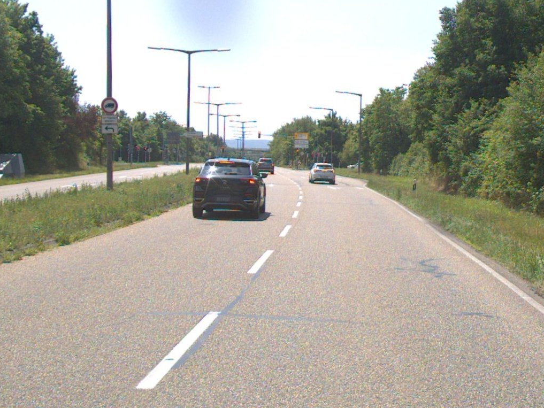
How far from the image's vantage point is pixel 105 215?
20.1 metres

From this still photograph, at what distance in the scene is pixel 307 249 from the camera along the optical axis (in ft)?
51.2

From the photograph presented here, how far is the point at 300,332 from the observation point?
809cm

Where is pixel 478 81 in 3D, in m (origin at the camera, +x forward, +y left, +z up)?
(46.81, -11.41, 6.46)

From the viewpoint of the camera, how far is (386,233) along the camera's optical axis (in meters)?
19.6

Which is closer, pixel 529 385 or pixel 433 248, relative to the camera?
pixel 529 385

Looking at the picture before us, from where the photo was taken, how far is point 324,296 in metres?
10.3

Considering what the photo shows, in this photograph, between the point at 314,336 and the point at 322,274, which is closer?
the point at 314,336

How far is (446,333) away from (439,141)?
4162 centimetres

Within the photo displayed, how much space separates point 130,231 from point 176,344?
1171 centimetres

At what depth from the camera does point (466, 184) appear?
142 ft

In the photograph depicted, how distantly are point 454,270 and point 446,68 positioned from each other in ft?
135

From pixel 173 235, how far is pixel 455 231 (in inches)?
259

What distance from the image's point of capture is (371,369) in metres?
6.60

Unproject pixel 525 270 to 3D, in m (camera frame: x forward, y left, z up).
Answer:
(12.04, -3.60, -0.92)

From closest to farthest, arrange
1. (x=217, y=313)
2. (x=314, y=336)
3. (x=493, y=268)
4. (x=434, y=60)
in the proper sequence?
(x=314, y=336) < (x=217, y=313) < (x=493, y=268) < (x=434, y=60)

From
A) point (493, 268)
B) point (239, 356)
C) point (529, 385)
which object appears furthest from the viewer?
point (493, 268)

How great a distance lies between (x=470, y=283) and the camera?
1153 cm

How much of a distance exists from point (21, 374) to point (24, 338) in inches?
58.2

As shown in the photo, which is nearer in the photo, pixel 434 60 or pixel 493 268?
pixel 493 268

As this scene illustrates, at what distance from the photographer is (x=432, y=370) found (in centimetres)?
657

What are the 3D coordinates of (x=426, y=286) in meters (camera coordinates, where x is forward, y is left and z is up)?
(11.19, -2.01, -1.03)

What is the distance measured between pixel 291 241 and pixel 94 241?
12.3 feet
